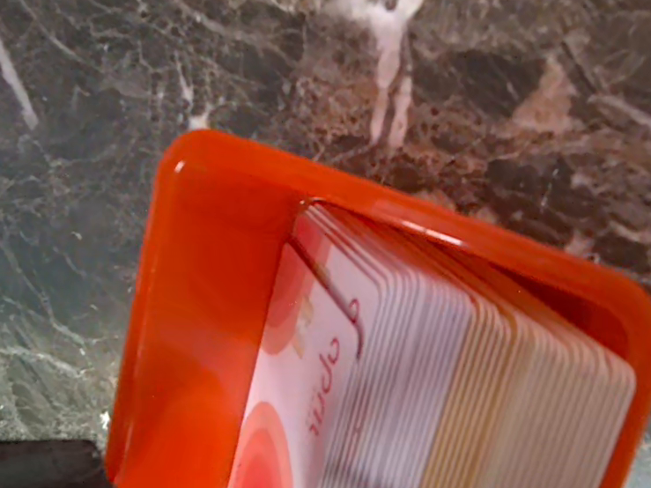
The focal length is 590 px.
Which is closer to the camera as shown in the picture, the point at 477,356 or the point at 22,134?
the point at 477,356

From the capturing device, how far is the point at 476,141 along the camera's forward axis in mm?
132

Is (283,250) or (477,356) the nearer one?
(477,356)

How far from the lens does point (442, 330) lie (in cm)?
9.7

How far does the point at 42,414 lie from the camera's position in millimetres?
203

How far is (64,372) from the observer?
197 mm

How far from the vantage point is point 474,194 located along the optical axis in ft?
0.44

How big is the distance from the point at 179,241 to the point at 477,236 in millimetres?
62

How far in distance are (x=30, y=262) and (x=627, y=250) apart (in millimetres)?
173

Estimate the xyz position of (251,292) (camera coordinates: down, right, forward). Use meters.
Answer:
(0.011, -0.016, 0.140)

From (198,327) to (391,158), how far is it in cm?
5.7

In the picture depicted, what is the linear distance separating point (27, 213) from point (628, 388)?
179 millimetres

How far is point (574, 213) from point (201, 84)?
0.10 m

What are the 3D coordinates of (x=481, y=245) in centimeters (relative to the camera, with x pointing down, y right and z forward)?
(0.0, 2.6, 9.3)

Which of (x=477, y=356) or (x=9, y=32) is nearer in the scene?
(x=477, y=356)

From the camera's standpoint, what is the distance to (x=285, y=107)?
6.03 inches

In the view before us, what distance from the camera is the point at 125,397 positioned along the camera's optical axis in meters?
0.13

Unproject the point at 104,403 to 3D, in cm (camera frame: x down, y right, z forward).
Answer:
(4.6, -6.5, 19.1)

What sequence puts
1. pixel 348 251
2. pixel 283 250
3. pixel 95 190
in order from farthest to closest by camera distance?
pixel 95 190
pixel 283 250
pixel 348 251

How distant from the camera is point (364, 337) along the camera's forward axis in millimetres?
104

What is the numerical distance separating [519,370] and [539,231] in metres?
0.04

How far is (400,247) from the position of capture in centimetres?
10.7

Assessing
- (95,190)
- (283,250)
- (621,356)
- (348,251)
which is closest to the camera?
(621,356)
